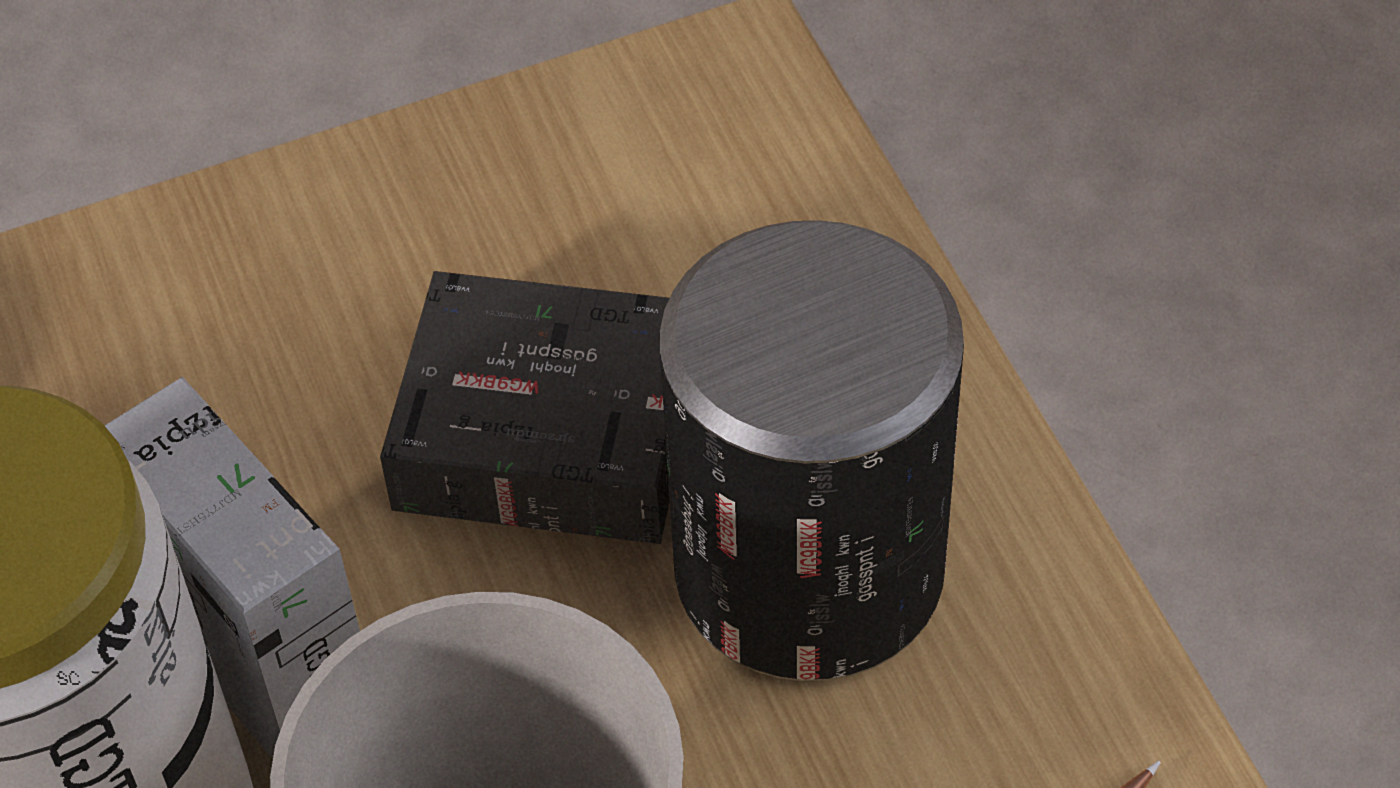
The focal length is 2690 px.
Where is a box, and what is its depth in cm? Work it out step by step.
Position in the image: (533, 409)
Edges: (519, 526), (549, 284)
Apparent size = sqrt((549 - 519)^2 + (526 - 284)^2) = 244 px
Actual size: about 7.1 cm
Distance from the camera = focal length * actual size / apparent size = 2690 * 7.1 / 244 = 78.3 cm
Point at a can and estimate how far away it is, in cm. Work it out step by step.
Position in the image: (810, 445)
Edges: (666, 450), (954, 450)
Apparent size = 954 - 666 = 288 px
Actual size: about 7.1 cm
Distance from the camera = focal length * actual size / apparent size = 2690 * 7.1 / 288 = 66.3 cm
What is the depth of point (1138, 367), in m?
1.800
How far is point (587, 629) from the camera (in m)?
0.614
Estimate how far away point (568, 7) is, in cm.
201.5
